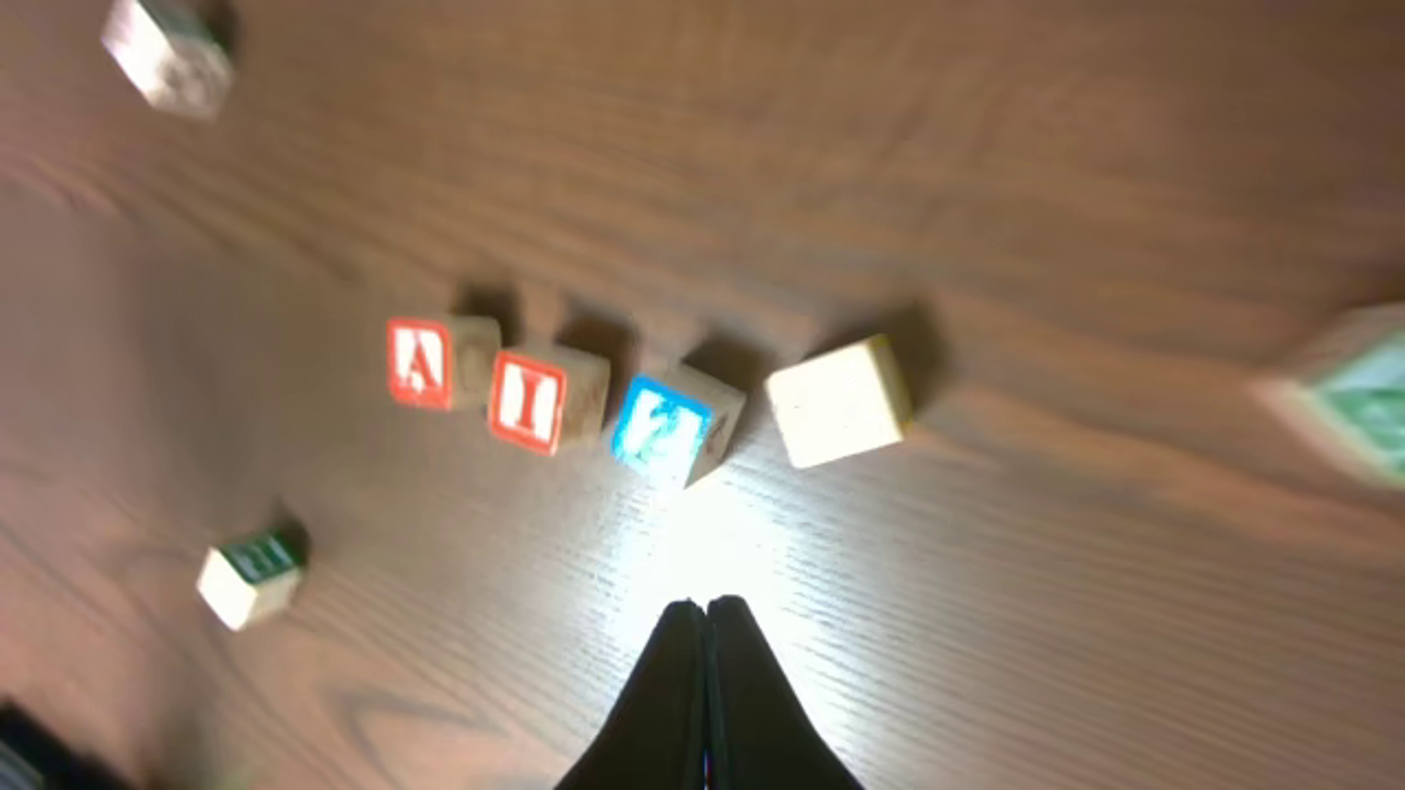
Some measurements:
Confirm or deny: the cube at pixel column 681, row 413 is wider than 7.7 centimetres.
No.
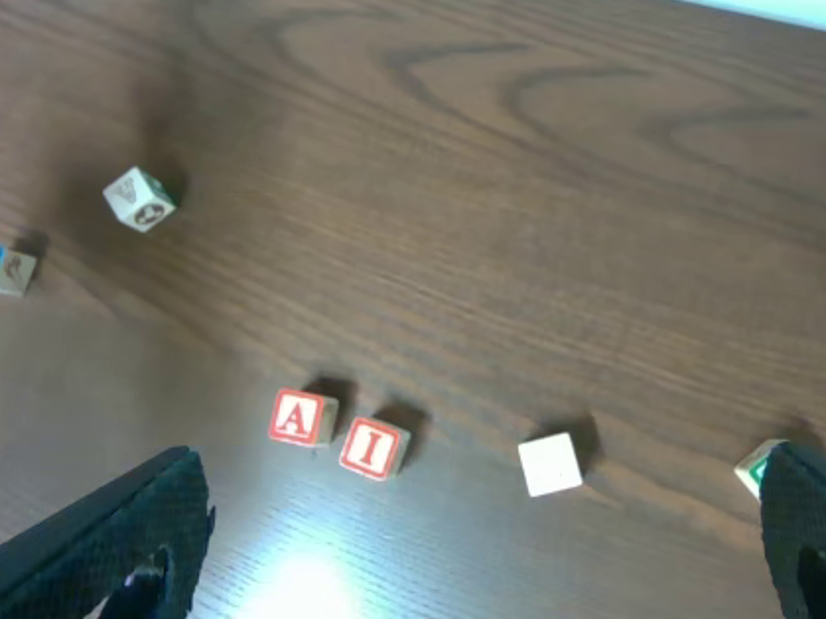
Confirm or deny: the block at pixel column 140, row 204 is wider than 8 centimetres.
No.
